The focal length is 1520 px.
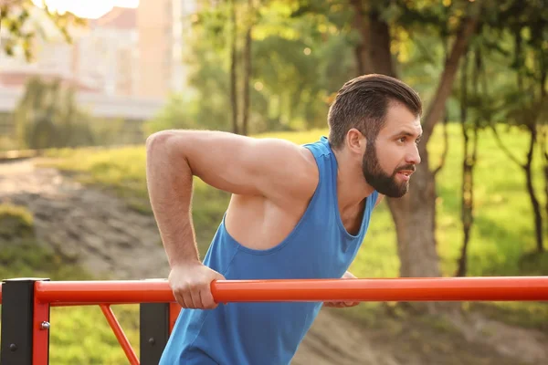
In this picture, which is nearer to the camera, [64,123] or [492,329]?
[492,329]

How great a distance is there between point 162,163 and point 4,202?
14.7 m

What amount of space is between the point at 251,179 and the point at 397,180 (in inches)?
14.7

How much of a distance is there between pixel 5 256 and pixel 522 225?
8874 millimetres

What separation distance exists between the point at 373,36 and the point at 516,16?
1520mm

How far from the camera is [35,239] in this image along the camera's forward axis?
1700 cm

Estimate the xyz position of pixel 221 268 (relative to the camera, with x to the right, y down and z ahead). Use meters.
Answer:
(-0.13, 0.22, 3.89)

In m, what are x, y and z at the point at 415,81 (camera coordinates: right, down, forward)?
(1.75, -1.25, 18.80)

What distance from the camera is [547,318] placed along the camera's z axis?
17922 millimetres

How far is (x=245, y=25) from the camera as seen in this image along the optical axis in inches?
702

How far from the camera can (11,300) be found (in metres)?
3.93

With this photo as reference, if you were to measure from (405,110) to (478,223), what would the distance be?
1895 centimetres

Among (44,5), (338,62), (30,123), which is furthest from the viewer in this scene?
(30,123)

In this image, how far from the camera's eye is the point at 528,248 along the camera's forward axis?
20.9 metres

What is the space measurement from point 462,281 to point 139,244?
15.1 meters

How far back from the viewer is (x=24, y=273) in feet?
51.0

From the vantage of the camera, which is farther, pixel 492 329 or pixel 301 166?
pixel 492 329

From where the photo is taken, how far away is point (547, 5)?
560 inches

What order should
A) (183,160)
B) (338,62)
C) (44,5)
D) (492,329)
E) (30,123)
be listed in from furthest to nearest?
(30,123) → (338,62) → (492,329) → (44,5) → (183,160)

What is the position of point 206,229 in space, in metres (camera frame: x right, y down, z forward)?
(-0.88, 0.61, 19.80)

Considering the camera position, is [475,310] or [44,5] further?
[475,310]

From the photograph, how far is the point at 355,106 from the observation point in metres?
3.90

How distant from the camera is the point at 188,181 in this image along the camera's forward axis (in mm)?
3717
